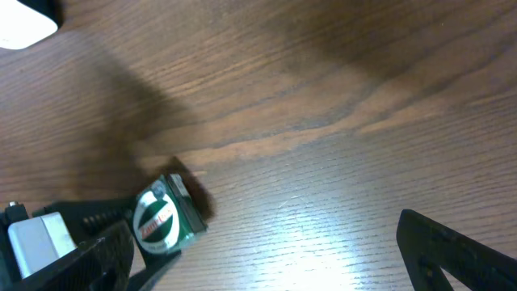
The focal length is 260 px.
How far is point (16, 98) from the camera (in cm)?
33.0
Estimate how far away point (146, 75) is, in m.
0.27
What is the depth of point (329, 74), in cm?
21.0
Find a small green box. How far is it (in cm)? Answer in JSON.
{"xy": [167, 222], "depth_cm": 23.3}
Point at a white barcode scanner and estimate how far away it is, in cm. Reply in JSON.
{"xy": [27, 15], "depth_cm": 26.8}
